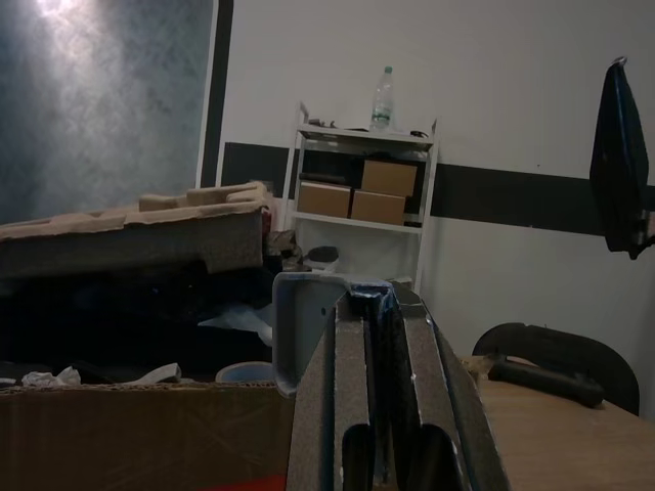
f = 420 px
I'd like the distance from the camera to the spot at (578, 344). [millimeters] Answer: The depth is 1003 millimeters.
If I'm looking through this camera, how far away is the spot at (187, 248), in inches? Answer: It's about 12 inches away.
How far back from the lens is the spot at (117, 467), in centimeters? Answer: Approximately 21 centimeters.
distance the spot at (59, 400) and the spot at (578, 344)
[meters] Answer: That's roughly 1.10 meters.
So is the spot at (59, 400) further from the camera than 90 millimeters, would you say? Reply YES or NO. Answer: YES
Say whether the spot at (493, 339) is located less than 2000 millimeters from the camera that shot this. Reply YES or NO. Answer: YES
